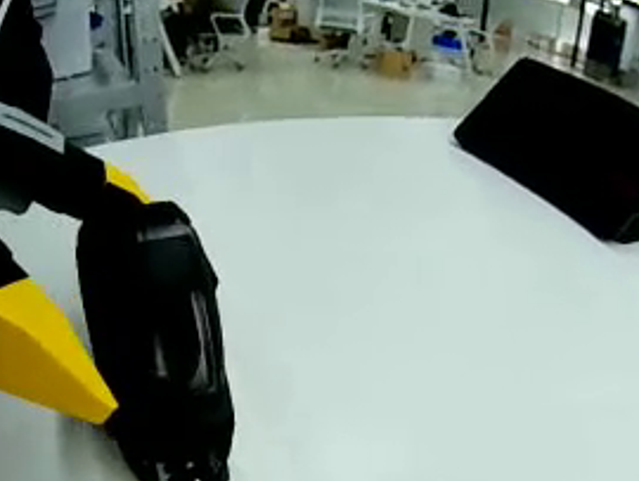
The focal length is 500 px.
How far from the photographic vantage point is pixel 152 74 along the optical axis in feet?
3.073

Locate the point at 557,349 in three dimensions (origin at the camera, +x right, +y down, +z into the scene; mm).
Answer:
(142, 55, 268)

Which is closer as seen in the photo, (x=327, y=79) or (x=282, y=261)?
(x=282, y=261)

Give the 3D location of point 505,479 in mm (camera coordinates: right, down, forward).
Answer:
(84, 96, 188)

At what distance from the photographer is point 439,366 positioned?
0.246 m

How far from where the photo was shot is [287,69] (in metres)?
4.028

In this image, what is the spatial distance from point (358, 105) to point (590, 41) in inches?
148.62

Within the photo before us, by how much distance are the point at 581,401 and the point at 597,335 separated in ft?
0.230

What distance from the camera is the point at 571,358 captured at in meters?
0.262

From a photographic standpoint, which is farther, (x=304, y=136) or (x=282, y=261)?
(x=304, y=136)

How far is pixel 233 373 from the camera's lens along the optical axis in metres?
0.235

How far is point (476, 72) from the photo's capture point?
450.7 cm

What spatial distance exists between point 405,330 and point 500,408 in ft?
0.224

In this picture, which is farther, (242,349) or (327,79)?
(327,79)

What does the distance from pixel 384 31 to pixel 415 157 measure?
13.515 ft

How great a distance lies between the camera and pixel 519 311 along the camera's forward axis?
296 mm

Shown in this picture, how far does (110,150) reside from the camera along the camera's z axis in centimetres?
49.9

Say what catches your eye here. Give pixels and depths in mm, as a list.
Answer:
- black rounded tape measure [155, 328]: 165 mm
